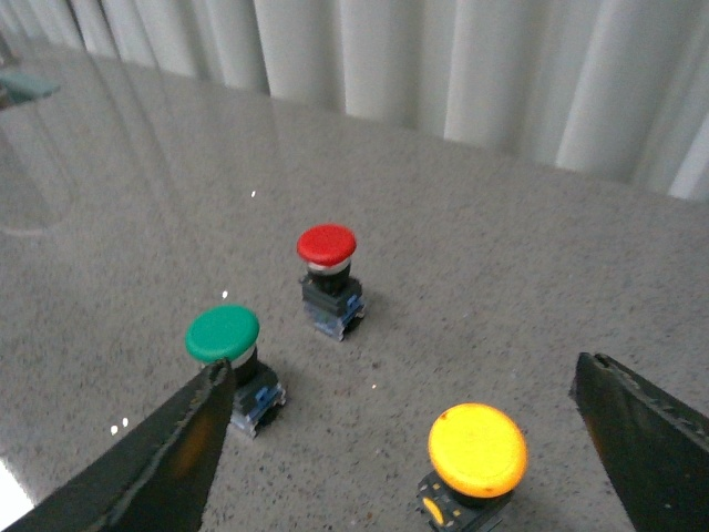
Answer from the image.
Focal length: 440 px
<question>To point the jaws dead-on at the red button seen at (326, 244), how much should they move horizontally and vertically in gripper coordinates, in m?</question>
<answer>Left 0.03 m, then down 0.06 m.</answer>
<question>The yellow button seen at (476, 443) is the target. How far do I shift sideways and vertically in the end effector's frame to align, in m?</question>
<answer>Right 0.04 m, then down 0.08 m.</answer>
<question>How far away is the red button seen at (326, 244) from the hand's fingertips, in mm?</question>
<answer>186 mm.</answer>
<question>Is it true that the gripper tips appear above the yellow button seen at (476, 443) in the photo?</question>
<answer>Yes.</answer>
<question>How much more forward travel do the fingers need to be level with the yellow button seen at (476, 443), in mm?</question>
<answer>43 mm.</answer>
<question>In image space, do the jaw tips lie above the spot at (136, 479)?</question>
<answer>Yes.</answer>
